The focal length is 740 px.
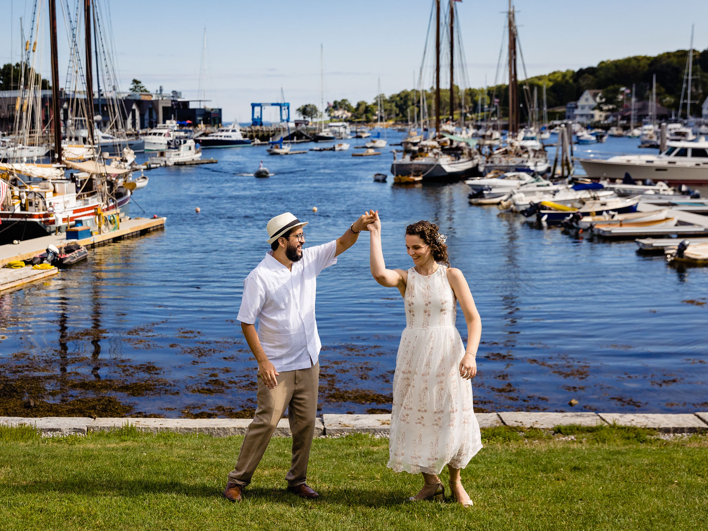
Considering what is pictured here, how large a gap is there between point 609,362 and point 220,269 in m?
16.3

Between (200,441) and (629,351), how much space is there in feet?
32.5

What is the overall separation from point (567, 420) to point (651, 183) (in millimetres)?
43534

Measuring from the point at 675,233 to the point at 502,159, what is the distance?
3082 centimetres

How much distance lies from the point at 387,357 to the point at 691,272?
15.1 m

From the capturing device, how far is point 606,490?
18.7ft

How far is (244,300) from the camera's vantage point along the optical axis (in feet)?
17.3

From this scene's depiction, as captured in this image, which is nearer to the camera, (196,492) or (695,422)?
(196,492)

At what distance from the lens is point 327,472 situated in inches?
247

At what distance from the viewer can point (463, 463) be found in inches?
206

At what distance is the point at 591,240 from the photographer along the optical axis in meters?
33.0

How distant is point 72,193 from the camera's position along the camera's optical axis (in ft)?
102

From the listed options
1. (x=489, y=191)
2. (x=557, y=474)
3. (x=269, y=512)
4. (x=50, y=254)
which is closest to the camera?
(x=269, y=512)

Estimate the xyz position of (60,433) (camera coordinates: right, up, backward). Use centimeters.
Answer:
(-321, -183, -796)

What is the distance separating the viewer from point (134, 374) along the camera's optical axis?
41.4 feet

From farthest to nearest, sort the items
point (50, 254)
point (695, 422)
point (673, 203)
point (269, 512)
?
point (673, 203) > point (50, 254) > point (695, 422) > point (269, 512)

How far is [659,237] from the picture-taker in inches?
1278

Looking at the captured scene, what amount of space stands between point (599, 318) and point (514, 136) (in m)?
56.3

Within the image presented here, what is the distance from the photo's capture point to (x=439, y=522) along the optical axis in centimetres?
500

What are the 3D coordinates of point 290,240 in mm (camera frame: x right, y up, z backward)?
(-466, 188, -5400)

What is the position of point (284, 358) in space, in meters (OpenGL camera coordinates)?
(-0.52, -0.69, -5.43)

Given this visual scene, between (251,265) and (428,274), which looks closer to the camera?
(428,274)

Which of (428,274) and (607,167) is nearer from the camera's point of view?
(428,274)
